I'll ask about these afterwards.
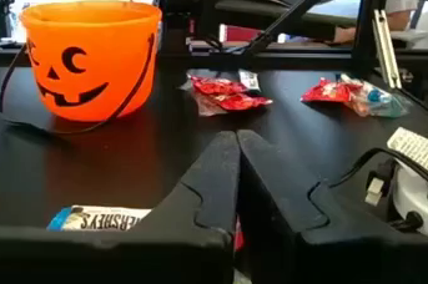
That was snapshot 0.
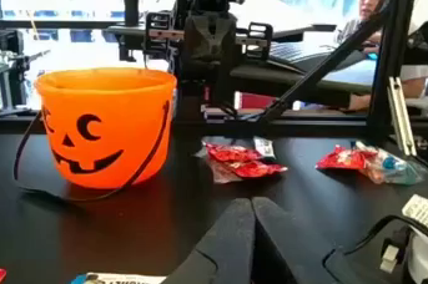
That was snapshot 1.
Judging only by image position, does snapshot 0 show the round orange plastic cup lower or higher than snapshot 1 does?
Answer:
higher
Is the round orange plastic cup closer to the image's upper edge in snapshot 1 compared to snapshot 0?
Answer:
no
